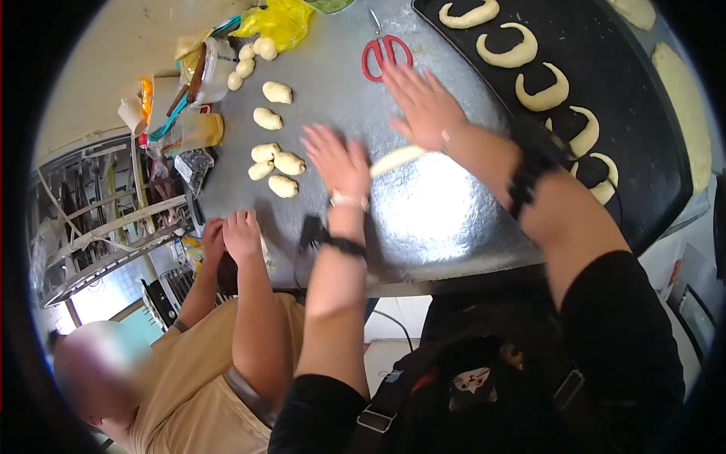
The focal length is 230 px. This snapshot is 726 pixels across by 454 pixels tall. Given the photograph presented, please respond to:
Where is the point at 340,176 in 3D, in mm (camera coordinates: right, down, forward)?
(-67, -86, 389)

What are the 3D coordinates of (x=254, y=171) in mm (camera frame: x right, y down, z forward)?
(-293, -131, 482)

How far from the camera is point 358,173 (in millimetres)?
380

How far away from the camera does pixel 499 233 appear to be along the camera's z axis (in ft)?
1.19

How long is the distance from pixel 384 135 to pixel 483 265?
0.934 feet

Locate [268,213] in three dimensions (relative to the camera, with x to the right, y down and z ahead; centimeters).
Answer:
(-27.3, -3.4, 53.2)

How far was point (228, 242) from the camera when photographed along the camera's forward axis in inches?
17.46

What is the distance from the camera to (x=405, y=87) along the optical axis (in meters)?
0.30

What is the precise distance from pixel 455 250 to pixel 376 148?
0.23m

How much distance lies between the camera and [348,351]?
282 mm

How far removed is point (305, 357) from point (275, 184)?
14.07 inches

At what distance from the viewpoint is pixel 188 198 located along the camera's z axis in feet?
2.37

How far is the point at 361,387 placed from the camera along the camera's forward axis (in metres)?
0.25

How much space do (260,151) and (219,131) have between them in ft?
0.73

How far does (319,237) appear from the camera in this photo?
354 millimetres

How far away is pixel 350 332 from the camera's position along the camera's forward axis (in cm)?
30.7
